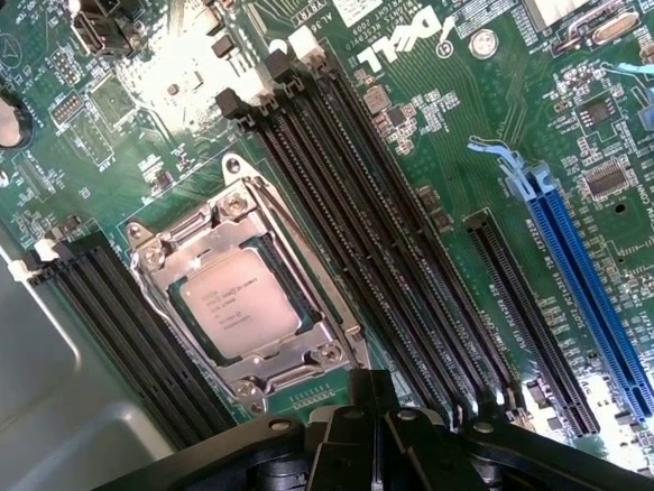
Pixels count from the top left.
Measured from the camera, the spot at pixel (46, 8) is 16.5 cm away.
The distance between the lens and the spot at pixel (35, 47) is 17.1 cm.
From the lens, the spot at pixel (360, 355) is about 17.6 cm away.
